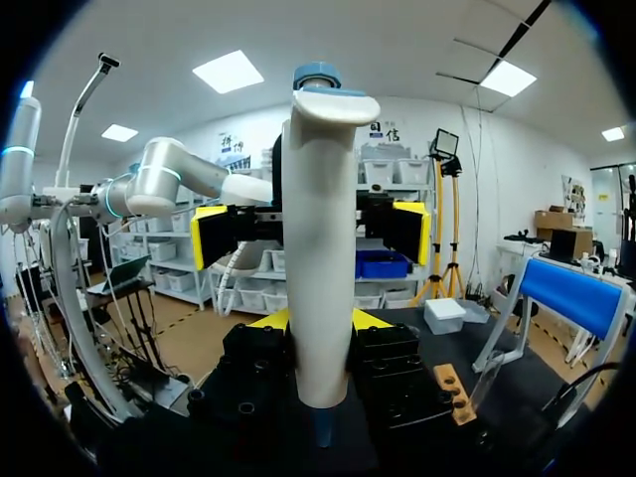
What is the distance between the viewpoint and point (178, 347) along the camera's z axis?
53.31 inches

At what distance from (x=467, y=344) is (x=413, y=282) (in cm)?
188.6

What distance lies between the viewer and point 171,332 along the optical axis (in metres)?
1.555

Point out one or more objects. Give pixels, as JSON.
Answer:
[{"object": "upright pipette", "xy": [319, 247]}]

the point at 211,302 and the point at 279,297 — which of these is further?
the point at 211,302

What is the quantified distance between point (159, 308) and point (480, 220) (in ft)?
14.111

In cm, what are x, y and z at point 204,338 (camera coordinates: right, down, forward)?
(-112.7, 100.6, 158.4)

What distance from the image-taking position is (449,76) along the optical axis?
58.26 inches

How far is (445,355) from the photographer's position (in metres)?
0.400

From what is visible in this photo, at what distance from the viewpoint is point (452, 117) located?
2.056 m

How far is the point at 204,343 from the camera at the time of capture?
1.504 metres

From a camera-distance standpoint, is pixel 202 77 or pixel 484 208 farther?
pixel 484 208

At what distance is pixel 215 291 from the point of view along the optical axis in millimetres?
2164

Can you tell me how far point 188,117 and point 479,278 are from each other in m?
4.673

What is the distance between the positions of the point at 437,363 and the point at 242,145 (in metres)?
2.931

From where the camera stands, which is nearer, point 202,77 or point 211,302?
point 202,77

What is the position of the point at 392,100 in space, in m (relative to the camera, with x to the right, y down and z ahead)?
(0.882, -1.674, 2.174)

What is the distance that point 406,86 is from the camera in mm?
1897
